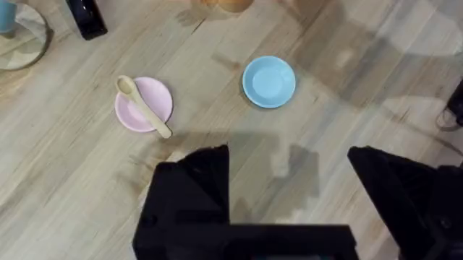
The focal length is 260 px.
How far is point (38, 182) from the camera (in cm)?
36.2
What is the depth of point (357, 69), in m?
0.412
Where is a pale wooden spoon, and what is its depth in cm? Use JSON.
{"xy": [145, 108], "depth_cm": 37.0}
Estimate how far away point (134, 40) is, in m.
0.393
